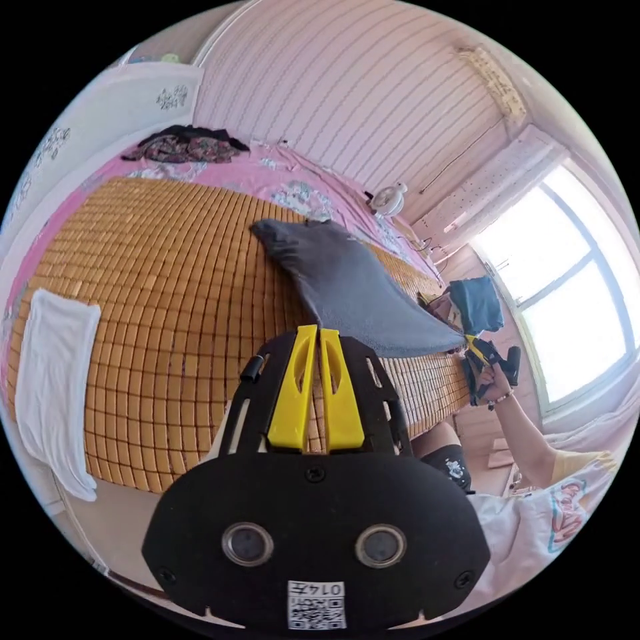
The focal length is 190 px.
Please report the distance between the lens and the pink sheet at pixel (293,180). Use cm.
75.4 cm from the camera.

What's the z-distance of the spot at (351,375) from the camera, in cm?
About 8.6 cm from the camera.

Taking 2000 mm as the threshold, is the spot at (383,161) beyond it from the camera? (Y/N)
N.

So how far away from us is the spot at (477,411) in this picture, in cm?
Looks like 119.5 cm.

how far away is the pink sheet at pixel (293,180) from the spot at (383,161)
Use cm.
That's roughly 109.0 cm.

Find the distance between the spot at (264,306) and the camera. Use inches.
Estimated at 14.1 in.

